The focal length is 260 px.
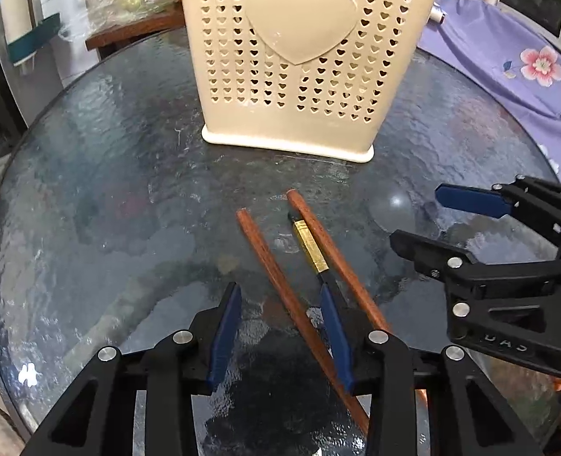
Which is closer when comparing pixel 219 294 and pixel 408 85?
pixel 219 294

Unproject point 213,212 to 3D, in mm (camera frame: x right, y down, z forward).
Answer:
(-41, -9, 157)

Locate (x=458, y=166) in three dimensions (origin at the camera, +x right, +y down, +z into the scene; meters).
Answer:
(0.168, -0.057, 0.201)

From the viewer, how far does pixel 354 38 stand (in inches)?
4.21

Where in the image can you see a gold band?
(311,247)

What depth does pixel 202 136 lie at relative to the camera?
0.19 metres

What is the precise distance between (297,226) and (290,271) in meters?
0.03

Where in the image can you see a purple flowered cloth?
[496,62]

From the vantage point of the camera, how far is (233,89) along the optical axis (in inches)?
5.79

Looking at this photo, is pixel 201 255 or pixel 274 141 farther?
pixel 274 141

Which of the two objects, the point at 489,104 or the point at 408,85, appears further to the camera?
the point at 489,104

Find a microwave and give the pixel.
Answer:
(539,6)

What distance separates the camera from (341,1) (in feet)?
0.29

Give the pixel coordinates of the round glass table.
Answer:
(91, 190)

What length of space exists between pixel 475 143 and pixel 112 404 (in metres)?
0.35

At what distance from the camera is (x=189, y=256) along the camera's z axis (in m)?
0.14

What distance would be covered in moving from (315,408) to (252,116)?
17.7 centimetres

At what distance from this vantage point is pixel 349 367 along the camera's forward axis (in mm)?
68

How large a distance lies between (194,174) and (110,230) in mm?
70

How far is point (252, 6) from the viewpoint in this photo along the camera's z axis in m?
0.10

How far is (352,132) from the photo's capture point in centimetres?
16.5

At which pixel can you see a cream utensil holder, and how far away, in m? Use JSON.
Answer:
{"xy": [304, 62], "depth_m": 0.125}
